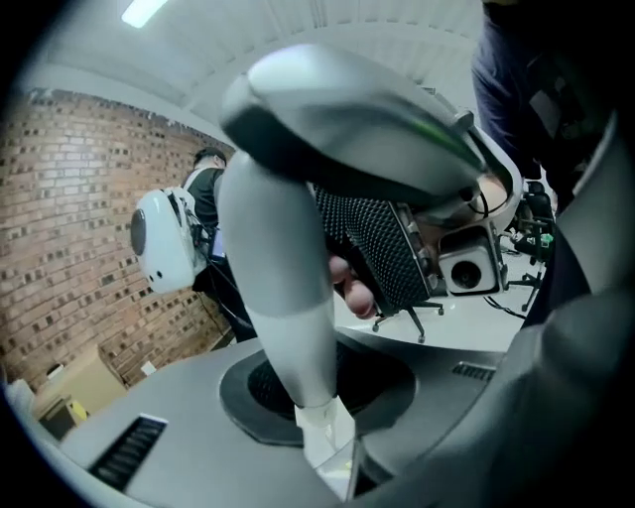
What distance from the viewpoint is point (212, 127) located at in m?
1.553

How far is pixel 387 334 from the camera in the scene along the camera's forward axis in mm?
1082

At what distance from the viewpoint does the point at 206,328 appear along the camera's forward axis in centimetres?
116.4

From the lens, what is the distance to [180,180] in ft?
3.693

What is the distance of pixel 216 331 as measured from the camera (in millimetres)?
1262

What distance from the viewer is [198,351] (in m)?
0.996

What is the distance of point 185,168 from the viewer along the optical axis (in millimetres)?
1180

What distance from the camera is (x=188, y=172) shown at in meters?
1.222

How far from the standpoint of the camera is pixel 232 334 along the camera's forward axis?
143.7cm

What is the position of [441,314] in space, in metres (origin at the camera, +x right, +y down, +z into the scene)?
(1.155, 0.600, 1.043)
